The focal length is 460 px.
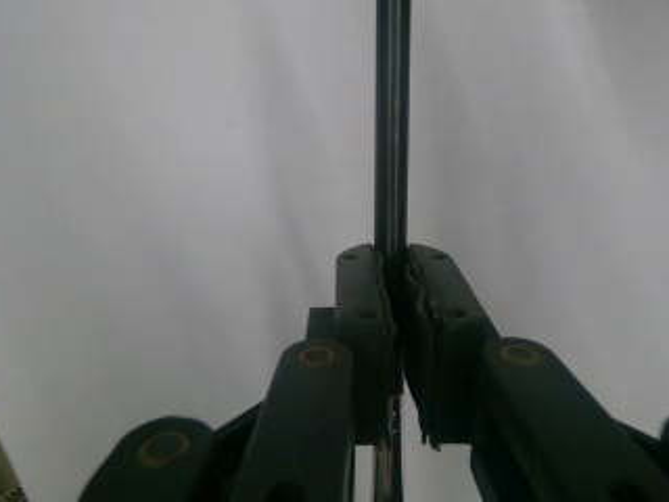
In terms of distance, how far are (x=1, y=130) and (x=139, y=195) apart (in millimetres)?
51

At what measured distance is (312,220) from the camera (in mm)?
159

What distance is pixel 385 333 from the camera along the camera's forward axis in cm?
7.3

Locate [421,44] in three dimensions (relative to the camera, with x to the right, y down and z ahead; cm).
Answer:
(3.0, -7.1, 15.4)

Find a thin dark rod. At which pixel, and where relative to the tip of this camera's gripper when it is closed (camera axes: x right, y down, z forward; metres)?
(389, 126), offset (-0.003, -0.030, -0.028)

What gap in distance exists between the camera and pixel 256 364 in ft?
0.53

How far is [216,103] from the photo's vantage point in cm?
15.6

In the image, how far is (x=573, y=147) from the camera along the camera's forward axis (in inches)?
6.17

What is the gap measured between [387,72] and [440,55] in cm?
8.4

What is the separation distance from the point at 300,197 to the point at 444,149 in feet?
0.17

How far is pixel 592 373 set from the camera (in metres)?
0.16

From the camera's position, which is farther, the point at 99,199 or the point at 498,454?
the point at 99,199

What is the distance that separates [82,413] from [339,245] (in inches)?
4.28

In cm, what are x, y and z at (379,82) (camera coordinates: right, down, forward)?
(0.8, -3.1, 8.4)

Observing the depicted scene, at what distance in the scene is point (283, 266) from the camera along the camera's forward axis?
16.0cm

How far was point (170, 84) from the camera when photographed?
155 millimetres

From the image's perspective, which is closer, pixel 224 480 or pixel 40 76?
pixel 224 480
